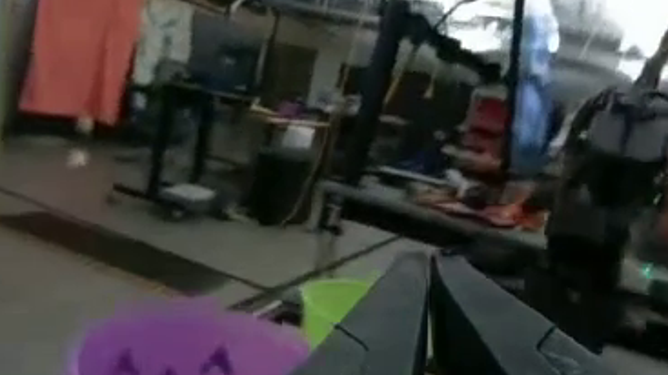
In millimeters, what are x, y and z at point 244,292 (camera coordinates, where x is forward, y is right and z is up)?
(3329, -489, -579)

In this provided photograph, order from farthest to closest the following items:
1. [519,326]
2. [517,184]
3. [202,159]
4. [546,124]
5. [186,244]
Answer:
[202,159], [186,244], [546,124], [517,184], [519,326]

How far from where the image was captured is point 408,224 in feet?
3.747

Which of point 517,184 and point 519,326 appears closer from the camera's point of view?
point 519,326

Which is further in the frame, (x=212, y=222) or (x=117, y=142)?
(x=117, y=142)

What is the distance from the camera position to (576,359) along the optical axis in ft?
0.215

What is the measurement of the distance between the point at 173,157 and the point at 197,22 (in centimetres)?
125.5

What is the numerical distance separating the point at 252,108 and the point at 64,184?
1604 mm

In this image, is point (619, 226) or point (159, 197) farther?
point (159, 197)

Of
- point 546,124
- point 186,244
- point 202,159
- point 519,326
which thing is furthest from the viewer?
point 202,159

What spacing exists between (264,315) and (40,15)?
5438mm

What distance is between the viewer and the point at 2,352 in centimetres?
224.2

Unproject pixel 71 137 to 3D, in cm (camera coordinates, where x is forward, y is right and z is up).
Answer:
(594.6, -256.0, 49.5)

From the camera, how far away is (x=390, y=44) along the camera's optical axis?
1205 mm

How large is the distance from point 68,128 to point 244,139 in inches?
67.81

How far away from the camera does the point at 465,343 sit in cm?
7.9

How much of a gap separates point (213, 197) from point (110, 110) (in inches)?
62.40

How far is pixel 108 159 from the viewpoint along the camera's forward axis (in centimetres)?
579.4

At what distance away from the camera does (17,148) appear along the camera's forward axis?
5.493 metres

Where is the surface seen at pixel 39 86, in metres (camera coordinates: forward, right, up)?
(5.424, -2.628, 0.907)

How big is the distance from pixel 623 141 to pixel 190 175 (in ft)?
16.638

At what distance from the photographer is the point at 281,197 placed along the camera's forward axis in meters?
4.894

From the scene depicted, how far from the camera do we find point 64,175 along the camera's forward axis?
4.958m
